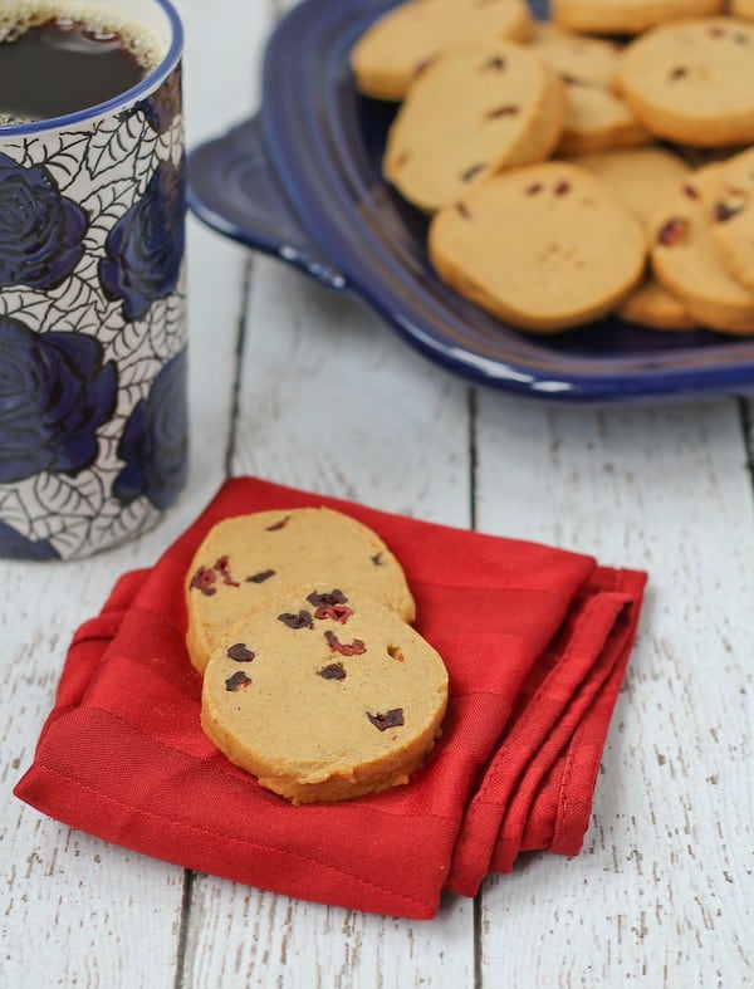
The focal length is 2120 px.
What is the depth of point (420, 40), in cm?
70.3
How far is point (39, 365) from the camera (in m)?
0.545
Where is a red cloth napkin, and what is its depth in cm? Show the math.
Location: (397, 836)
Opposite edges: (20, 781), (618, 685)
Size in the image = √((618 - 20)² + (781 - 685)²) = 606 px
Actual size ≈ 14.9 cm
Distance = focal length × actual size / size in the image = 2120 × 14.9 / 606 = 52.1 cm
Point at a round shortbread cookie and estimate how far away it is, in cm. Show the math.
Location: (324, 695)
Opposite edges: (204, 685), (445, 705)
Size in the image = √((445 - 204)² + (705 - 685)²) = 242 px
Actual size ≈ 5.8 cm
Distance = focal length × actual size / size in the image = 2120 × 5.8 / 242 = 50.8 cm
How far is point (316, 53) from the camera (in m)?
0.718
